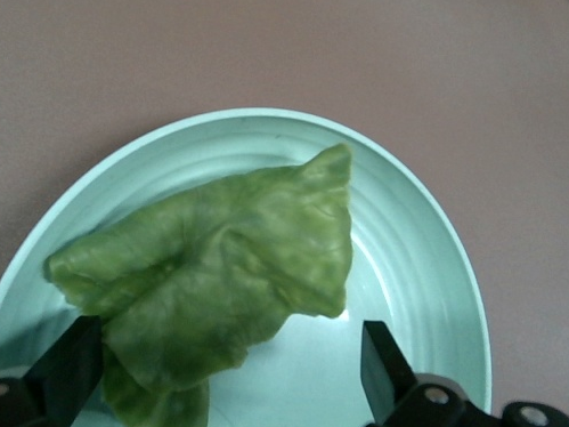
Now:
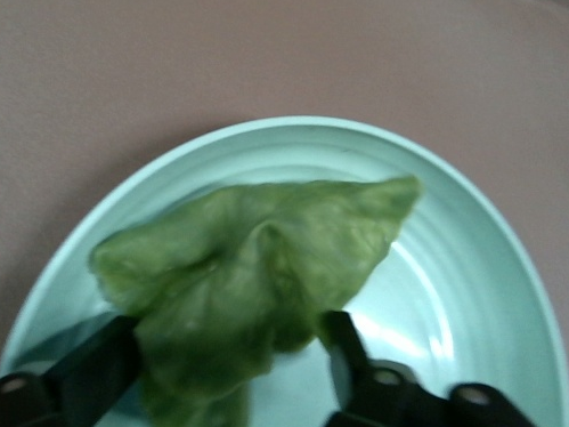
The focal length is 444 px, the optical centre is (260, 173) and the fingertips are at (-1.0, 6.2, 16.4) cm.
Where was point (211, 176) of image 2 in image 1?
[153, 174]
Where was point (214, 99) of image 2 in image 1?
[169, 93]
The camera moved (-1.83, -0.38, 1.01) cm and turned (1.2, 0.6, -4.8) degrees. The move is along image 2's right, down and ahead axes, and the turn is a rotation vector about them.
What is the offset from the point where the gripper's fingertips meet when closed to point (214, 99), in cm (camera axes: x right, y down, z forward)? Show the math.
Match in image 1: (169, 93)
Lens distortion: small
Without the rotation = (169, 93) rotated by (-1.2, -0.6, 4.8) degrees = (171, 95)
Parallax in x = 171 - 214 = -43 px
Pixels from centre = 171 - 260 = -89 px
Depth = (focal length * move right - pixels from centre * move ahead) / parallax = (444 * (-1.83) - (-89) * 1.01) / (-43) = (-812.52 - (-89.89)) / (-43) = -722.63 / (-43) = 16.8 cm
Right of the camera = (x - centre x) * depth / focal length = (214 - 260) * 16.8 / 444 = -1.7 cm
Down from the camera = (y - centre y) * depth / focal length = (99 - 173) * 16.8 / 444 = -2.8 cm
Offset = (right, down, depth) - fingertips = (-1.7, -2.8, 16.8) - (-1.0, 6.2, 16.4) = (-0.7, -9.0, 0.4) cm
Between the fingers? no
